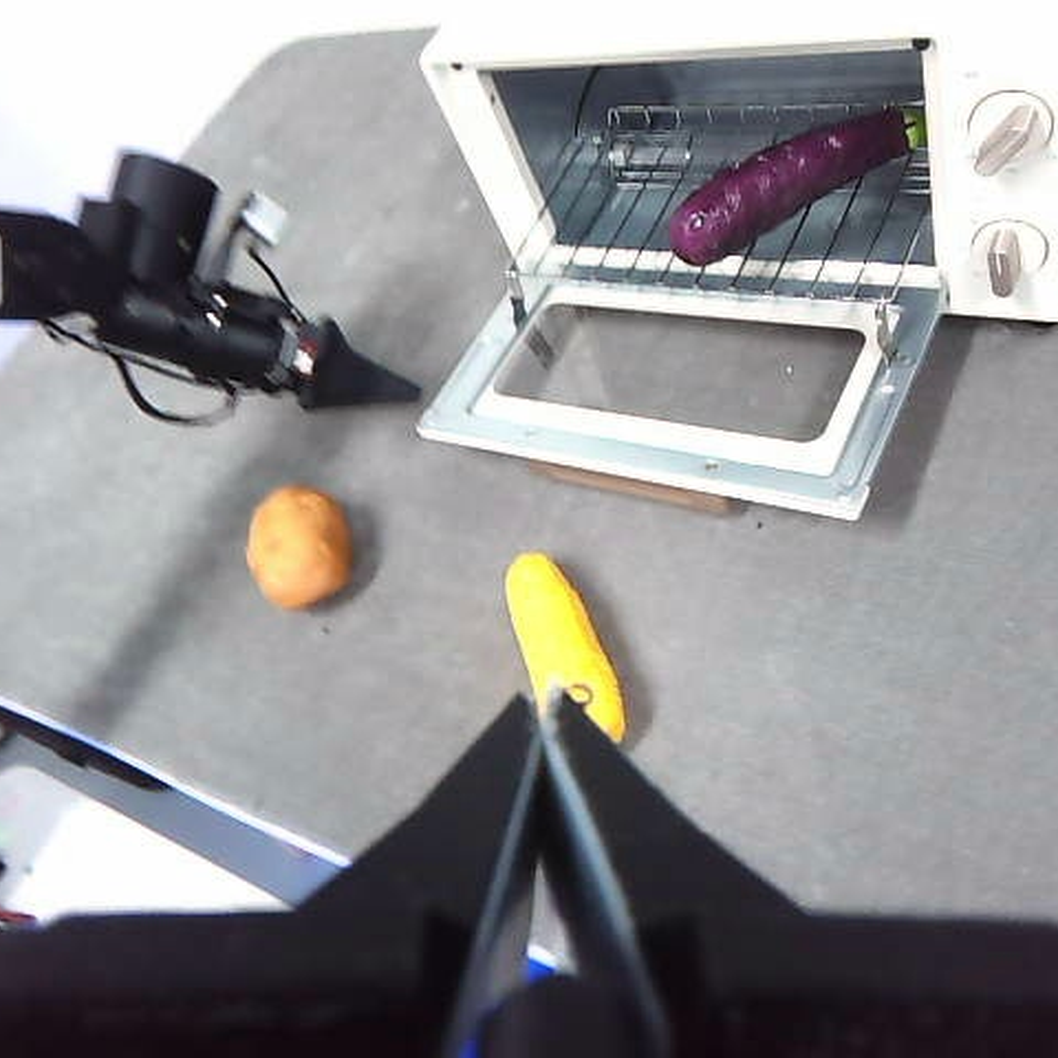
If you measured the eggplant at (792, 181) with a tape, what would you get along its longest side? Best guess, 15.8 cm.
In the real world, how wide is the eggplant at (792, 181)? Probably around 4.2 cm.
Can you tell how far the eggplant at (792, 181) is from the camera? Somewhere near 55.2 cm.
